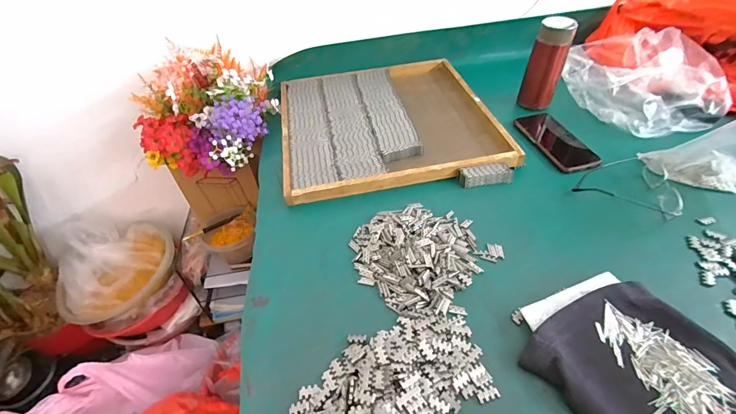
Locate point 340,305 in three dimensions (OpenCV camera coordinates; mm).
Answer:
(-36, 125, 456)

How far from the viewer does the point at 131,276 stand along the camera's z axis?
0.85m

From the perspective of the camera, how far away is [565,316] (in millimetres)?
412

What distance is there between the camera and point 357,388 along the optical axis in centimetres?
36.3

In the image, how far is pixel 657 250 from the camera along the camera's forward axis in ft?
1.60

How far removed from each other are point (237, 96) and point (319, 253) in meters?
0.42

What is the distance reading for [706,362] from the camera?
36.7 cm

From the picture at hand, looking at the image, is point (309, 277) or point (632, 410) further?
point (309, 277)

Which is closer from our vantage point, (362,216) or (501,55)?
(362,216)

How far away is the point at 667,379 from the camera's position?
14.16 inches

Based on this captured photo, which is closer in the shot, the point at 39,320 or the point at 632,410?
the point at 632,410

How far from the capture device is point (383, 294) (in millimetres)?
457

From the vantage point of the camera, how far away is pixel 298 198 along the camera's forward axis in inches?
22.43

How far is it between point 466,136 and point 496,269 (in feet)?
0.96

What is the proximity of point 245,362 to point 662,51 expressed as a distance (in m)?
0.91

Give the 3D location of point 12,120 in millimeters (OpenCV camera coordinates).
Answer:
(-833, -204, 834)

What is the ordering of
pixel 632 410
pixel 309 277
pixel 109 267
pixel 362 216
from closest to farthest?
pixel 632 410, pixel 309 277, pixel 362 216, pixel 109 267

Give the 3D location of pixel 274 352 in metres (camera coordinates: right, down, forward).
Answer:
(-0.109, 0.169, 0.418)

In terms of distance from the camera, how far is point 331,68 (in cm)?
85.6

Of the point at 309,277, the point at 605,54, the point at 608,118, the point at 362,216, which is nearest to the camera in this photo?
the point at 309,277

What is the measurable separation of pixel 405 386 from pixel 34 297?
1.18m

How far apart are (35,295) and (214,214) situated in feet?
2.01

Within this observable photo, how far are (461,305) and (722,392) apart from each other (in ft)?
0.82
